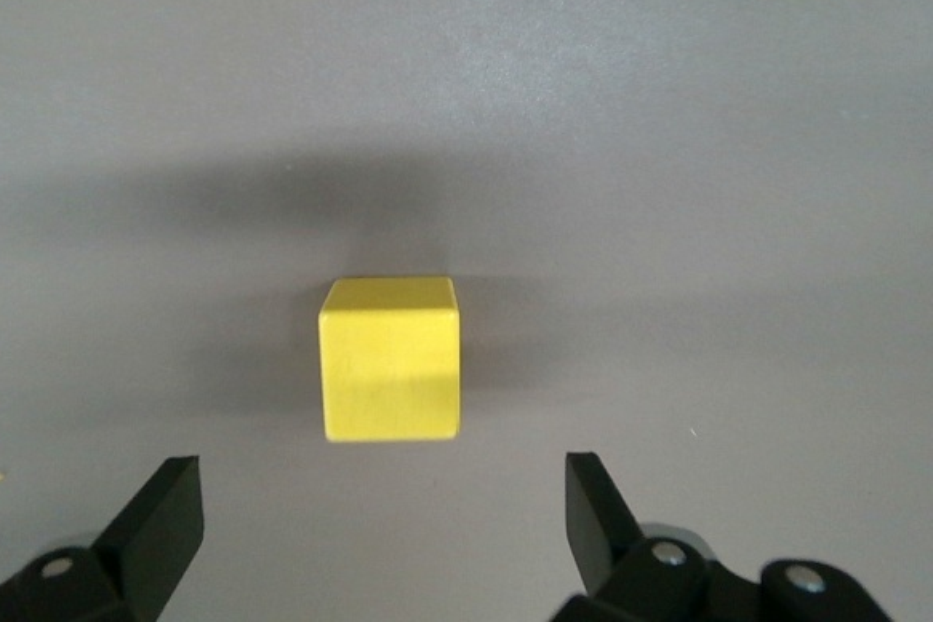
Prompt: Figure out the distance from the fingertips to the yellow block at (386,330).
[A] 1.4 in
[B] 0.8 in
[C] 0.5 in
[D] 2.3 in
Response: D

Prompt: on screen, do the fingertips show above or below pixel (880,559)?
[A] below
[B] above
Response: B

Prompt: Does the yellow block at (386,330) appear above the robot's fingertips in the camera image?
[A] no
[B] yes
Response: B

